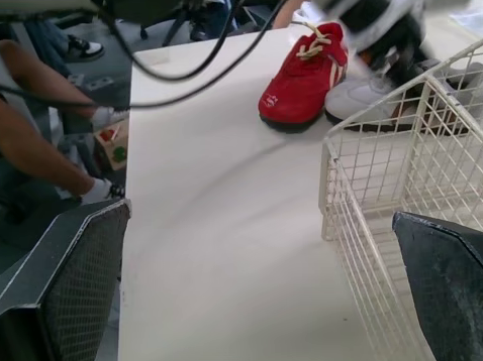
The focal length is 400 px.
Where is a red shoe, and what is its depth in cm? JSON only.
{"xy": [314, 66], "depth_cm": 44.6}
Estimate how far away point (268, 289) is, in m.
0.305
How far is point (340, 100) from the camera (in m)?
0.435
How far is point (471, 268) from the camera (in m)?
0.071
